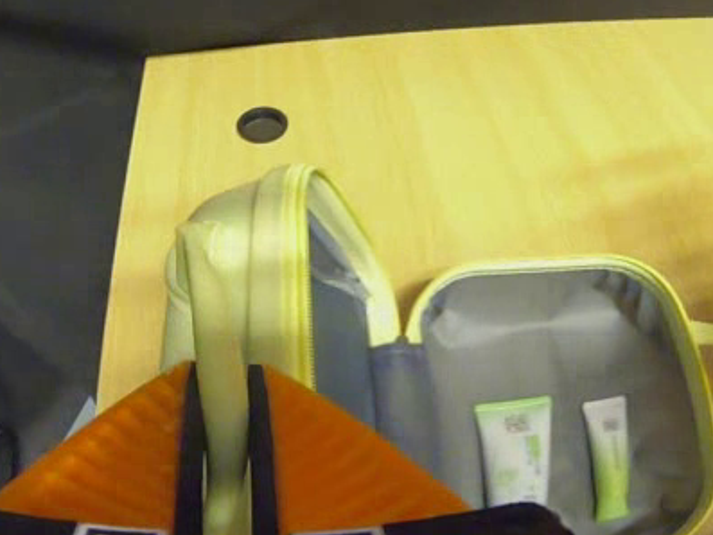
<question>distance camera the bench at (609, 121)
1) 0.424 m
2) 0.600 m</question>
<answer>2)</answer>
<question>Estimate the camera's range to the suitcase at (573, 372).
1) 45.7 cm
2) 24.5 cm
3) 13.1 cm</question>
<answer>1)</answer>
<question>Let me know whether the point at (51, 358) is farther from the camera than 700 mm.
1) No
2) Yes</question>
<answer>2)</answer>
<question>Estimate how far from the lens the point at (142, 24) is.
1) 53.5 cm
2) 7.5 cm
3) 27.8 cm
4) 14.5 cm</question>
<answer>1)</answer>
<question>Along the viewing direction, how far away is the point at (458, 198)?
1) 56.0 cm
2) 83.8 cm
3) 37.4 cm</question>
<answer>1)</answer>
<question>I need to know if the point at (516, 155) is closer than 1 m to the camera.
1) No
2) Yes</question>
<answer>2)</answer>
